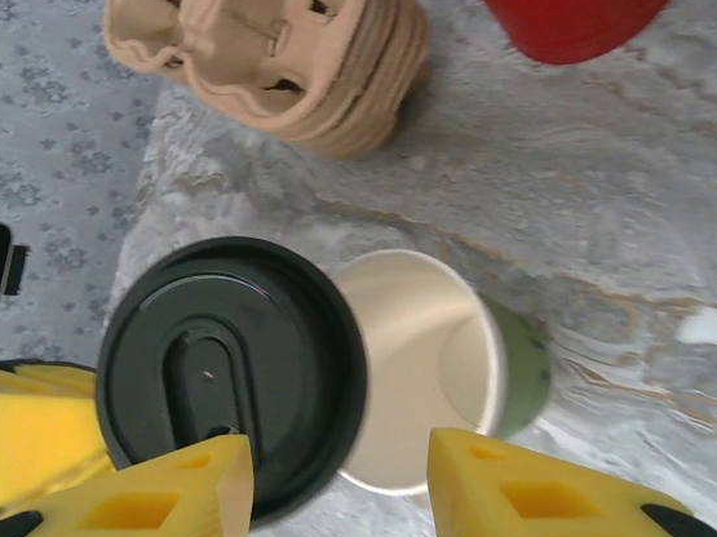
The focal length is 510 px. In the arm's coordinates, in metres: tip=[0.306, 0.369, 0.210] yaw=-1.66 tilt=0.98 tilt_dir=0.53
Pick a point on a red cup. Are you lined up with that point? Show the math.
Red cup: pixel (565, 0)
Going straight down, the gripper lands at: (607, 428)
Gap right in the picture ≈ 0.028 m, after correcting for the viewing angle (in raw pixels, the point is left of the landing spot)
Gap up in the picture ≈ 0.184 m
Picture right, in the arm's axes = (cos(yaw), sin(yaw)) = (cos(-1.66), sin(-1.66)) = (-0.089, -0.996)
Picture up, in the arm's axes = (-sin(yaw), cos(yaw)) = (0.996, -0.089)
Move = gap right * picture right + gap up * picture up = 0.028 * (-0.089, -0.996) + 0.184 * (0.996, -0.089) = (0.181, -0.044) m
Target = tip + move = (0.306, 0.369) + (0.181, -0.044) = (0.487, 0.325) m
Length of the move = sqrt(0.181^2 + (-0.044)^2) = 0.186 m
Lined up (within 0.02 m)? 0.186 >= 0.02, so no
